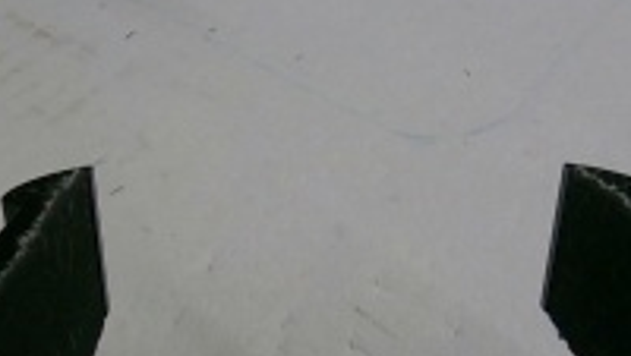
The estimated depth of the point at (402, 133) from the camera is 231mm.
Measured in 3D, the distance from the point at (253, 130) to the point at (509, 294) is 97mm.
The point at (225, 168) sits 217mm from the camera.
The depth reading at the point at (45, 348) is 87mm.
